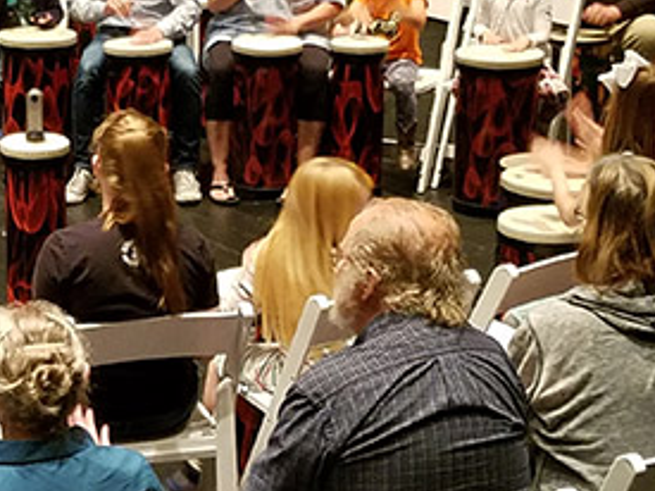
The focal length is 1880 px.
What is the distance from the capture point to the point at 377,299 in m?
3.23

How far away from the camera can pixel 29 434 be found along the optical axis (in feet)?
9.10

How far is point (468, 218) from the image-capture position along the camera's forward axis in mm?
6793

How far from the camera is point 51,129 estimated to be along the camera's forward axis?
6.89 meters

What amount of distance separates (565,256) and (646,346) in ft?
3.83

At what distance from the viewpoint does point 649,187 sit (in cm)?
331

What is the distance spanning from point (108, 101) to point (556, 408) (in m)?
3.76

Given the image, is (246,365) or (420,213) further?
(246,365)

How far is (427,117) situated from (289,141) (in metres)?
1.39

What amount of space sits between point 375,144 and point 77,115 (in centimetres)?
110

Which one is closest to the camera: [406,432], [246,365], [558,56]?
[406,432]

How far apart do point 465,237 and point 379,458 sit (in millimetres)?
3516

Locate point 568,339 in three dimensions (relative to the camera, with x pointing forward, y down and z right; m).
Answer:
(3.28, 0.16, 0.40)

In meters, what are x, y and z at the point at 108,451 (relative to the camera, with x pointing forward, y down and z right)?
(2.83, 0.31, -0.33)

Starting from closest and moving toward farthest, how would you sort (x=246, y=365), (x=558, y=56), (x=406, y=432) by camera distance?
1. (x=406, y=432)
2. (x=246, y=365)
3. (x=558, y=56)

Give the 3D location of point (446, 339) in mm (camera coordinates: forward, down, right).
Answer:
(3106, 152, 190)

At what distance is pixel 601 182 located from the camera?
3.36 m

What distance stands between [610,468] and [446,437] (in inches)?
10.6

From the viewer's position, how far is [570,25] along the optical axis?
22.8 feet

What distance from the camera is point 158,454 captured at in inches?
151

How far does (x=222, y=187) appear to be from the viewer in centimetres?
691

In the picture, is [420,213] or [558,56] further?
[558,56]
